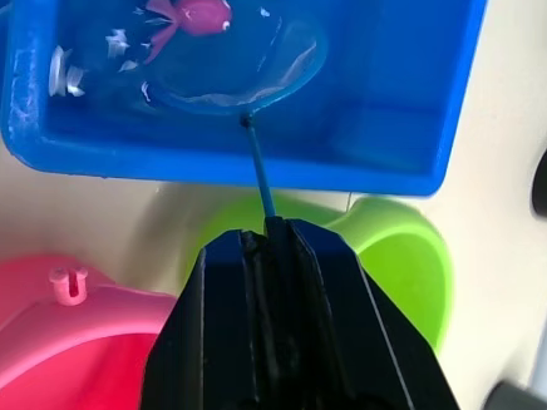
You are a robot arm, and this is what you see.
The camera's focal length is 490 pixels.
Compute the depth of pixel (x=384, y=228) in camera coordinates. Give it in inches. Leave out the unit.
8.3
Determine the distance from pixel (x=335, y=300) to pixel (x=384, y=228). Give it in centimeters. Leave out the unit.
15.1
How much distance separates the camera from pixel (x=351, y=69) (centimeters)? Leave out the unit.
25.5
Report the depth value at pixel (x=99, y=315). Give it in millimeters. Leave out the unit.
132
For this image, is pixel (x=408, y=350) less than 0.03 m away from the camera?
no
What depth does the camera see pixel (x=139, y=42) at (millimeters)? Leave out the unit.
180
